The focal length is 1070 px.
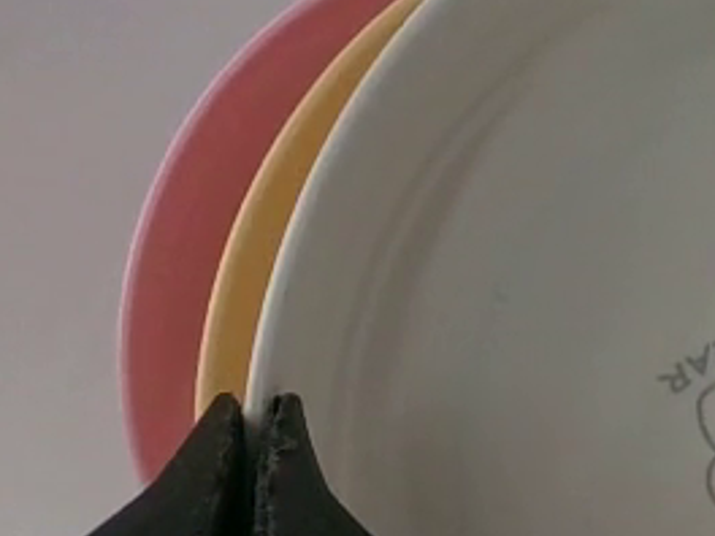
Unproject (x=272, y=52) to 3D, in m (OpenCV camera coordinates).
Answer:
(-0.020, -0.050, 0.250)

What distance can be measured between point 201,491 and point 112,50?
0.40m

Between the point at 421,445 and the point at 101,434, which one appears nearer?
the point at 421,445

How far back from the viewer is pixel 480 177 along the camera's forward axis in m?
0.16

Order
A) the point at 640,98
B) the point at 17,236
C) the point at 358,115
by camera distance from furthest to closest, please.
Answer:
the point at 17,236, the point at 640,98, the point at 358,115

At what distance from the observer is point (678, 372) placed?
171 mm

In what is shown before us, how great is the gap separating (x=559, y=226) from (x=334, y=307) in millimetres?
40

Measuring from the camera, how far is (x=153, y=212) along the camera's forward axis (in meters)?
0.24

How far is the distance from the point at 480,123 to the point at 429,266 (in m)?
0.02

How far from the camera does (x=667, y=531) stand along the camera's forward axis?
6.73 inches

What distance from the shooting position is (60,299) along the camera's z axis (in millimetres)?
479

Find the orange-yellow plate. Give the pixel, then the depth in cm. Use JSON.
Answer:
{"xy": [234, 301], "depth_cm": 19.4}

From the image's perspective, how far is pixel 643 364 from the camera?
170 millimetres

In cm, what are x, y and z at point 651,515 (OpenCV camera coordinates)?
(4.6, 3.9, 17.1)

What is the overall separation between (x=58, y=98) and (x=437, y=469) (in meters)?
0.36

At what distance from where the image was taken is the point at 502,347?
0.16 meters

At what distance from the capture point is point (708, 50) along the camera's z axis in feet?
0.54

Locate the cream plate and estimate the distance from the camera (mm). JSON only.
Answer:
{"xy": [702, 128], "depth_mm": 167}

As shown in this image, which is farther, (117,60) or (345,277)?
(117,60)
